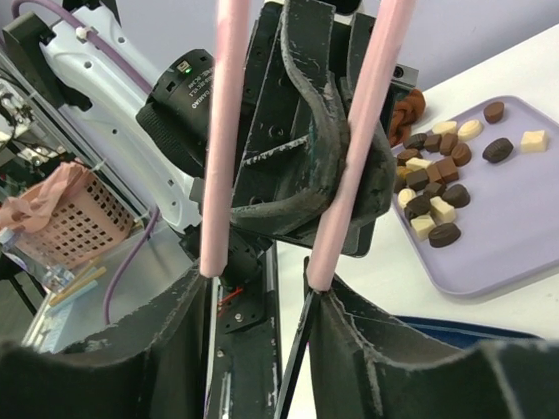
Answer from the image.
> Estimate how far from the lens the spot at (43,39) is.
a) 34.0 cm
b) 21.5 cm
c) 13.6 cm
a) 34.0 cm
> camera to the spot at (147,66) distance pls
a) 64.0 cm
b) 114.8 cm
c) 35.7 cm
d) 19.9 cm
c) 35.7 cm
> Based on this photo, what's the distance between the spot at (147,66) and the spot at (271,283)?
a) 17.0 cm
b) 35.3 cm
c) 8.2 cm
b) 35.3 cm
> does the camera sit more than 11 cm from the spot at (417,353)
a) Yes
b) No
b) No
